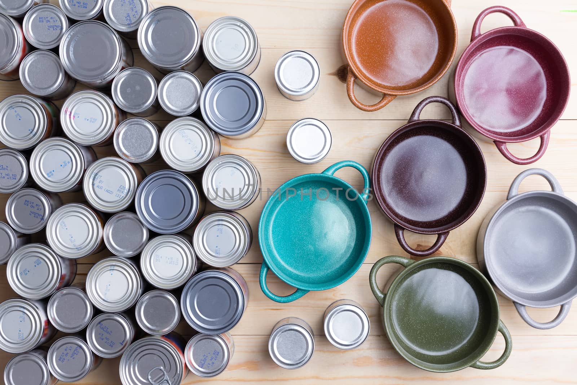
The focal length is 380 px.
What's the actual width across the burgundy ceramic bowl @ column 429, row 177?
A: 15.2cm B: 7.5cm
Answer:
A
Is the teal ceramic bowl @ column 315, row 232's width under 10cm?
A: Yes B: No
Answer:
B
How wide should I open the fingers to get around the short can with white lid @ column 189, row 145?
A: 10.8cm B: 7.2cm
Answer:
B
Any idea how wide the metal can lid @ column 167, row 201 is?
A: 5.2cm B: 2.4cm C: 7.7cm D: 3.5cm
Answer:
C
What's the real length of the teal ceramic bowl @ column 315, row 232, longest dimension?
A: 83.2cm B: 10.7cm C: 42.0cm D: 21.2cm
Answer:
D
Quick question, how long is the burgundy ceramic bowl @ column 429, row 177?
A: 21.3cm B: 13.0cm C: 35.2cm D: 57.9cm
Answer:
A
